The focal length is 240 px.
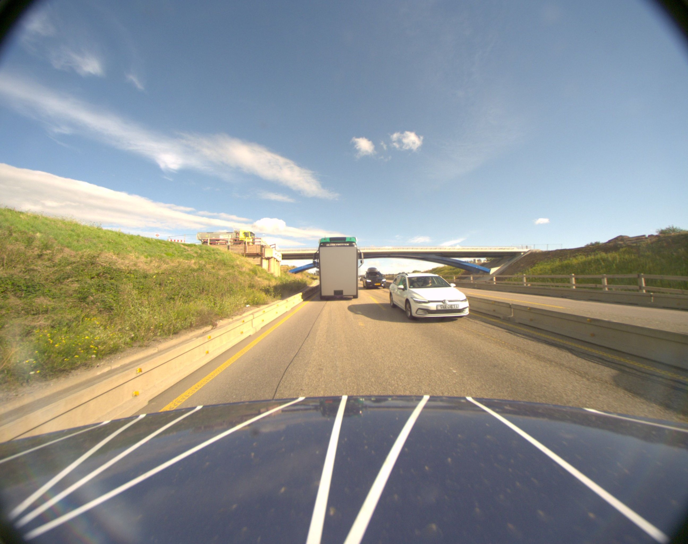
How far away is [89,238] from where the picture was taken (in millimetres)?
15962

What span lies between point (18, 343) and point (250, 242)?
35739 mm

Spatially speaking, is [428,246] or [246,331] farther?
[428,246]

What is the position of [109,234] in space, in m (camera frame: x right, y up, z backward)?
(-18.08, 3.08, -18.49)

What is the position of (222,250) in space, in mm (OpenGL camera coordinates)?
(-16474, 3184, -32292)

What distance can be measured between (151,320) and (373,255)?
209ft

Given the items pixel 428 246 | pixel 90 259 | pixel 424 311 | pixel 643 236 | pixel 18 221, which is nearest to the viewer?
pixel 424 311

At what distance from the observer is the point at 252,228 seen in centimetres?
3696

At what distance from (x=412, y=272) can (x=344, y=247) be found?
29.3 metres

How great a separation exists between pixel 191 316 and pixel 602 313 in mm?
13627

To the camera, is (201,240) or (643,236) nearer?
(201,240)

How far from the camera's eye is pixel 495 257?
7921cm

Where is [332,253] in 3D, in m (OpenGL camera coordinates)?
(-0.78, 1.30, -15.18)

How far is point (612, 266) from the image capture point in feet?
131

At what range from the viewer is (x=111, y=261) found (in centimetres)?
1429

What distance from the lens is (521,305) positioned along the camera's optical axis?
10.7m

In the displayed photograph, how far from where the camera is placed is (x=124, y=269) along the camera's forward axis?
40.1 feet

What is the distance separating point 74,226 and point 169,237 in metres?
22.5

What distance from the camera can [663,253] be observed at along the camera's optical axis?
35.9 meters

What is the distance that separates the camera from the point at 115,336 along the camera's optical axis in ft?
16.6

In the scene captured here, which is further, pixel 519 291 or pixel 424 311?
pixel 519 291

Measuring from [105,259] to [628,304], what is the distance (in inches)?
1036

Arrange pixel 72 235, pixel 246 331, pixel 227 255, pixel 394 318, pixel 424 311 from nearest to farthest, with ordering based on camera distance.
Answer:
pixel 246 331
pixel 424 311
pixel 394 318
pixel 72 235
pixel 227 255
